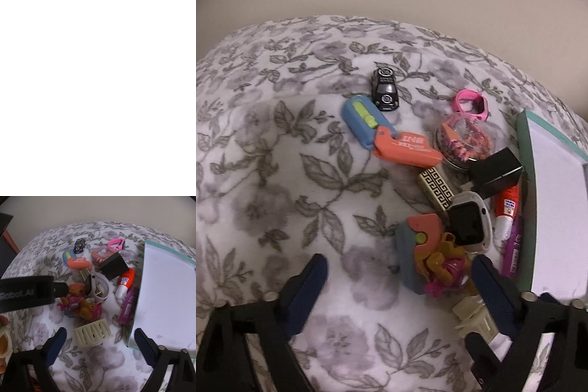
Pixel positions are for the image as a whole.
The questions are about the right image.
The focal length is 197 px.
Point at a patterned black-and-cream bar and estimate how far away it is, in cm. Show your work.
Location: (436, 188)
Opposite edges: (427, 196), (446, 183)
Span in the image = sqrt((446 - 427)^2 + (196 - 183)^2) = 23 px
Physical span ≈ 2.3 cm
Depth = focal length * physical span / span in the image = 197 * 2.3 / 23 = 19.7 cm
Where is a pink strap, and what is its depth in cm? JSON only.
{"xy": [471, 106], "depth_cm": 25.3}
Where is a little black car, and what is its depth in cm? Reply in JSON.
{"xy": [384, 89], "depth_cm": 20.9}
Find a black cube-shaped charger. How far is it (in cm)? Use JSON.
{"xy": [496, 172], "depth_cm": 17.3}
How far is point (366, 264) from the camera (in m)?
0.173
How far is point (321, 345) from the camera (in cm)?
14.1
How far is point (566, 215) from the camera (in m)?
0.229
